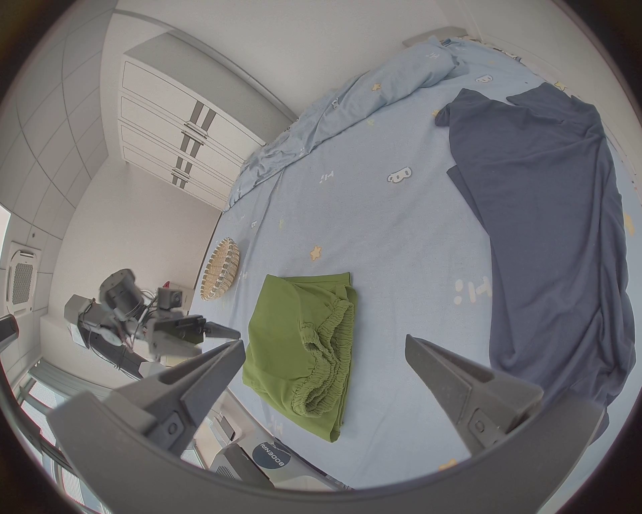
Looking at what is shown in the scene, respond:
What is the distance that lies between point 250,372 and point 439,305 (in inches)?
13.67

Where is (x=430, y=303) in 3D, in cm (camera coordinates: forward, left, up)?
(20.4, -14.8, -6.1)

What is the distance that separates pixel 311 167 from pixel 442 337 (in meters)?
0.597

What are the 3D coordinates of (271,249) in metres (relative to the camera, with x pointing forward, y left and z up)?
(0.530, 0.155, 0.027)

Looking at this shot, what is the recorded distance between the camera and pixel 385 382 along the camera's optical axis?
0.656 ft

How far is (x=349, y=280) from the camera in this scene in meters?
0.300

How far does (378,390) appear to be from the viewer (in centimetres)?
20.1

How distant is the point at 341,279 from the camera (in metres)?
0.307

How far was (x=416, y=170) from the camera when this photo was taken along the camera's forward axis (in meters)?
0.285

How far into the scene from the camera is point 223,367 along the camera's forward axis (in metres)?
0.068

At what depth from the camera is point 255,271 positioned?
0.544 metres

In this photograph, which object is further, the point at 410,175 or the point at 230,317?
the point at 230,317

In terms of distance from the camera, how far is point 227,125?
1047 mm

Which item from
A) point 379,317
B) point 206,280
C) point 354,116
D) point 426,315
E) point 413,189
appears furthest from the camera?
point 206,280

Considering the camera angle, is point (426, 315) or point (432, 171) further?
point (432, 171)

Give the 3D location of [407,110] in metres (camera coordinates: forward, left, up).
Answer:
(0.354, -0.240, 0.405)

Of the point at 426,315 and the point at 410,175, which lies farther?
the point at 410,175

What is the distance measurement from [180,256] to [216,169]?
2088 mm

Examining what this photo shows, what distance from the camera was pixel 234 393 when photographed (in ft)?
1.298

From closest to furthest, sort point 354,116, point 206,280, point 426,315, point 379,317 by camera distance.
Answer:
point 426,315
point 379,317
point 354,116
point 206,280

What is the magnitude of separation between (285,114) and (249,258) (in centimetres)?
158.1

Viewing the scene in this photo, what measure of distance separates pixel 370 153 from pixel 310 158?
0.964ft

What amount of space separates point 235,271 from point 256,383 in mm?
443
